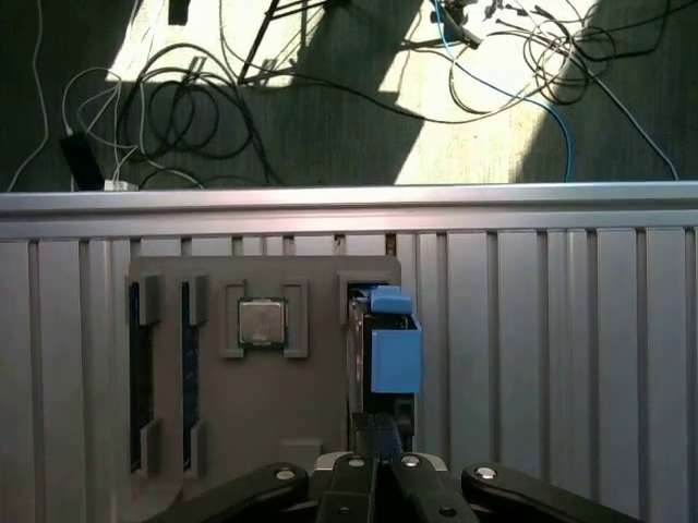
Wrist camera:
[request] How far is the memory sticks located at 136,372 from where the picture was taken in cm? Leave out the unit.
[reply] 30.6
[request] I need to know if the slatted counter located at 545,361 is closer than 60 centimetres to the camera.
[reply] Yes
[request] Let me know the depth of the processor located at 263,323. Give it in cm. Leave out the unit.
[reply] 31.6
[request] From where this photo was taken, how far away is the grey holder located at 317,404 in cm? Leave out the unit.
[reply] 32.9
